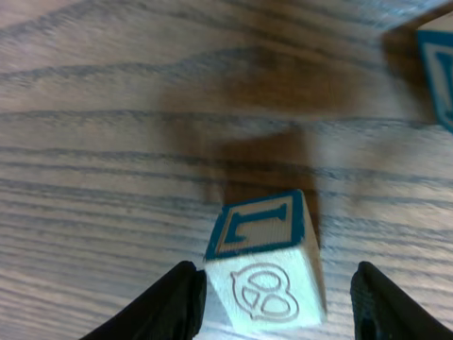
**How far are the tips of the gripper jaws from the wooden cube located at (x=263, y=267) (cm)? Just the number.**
1.3

